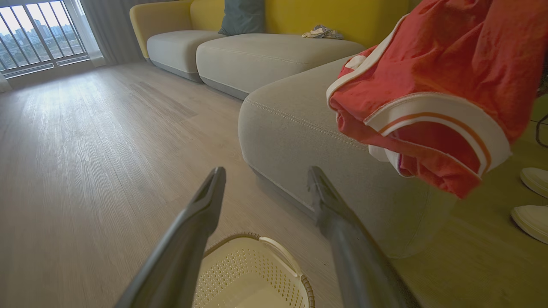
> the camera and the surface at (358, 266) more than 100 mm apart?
No
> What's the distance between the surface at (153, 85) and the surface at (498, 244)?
2305 mm
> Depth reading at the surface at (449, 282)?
487 mm
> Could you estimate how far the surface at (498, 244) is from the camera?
554 mm
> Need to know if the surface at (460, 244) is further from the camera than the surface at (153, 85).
No
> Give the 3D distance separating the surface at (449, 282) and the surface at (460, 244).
133 mm
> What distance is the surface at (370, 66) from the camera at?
210 mm
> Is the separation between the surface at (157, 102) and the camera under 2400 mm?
Yes
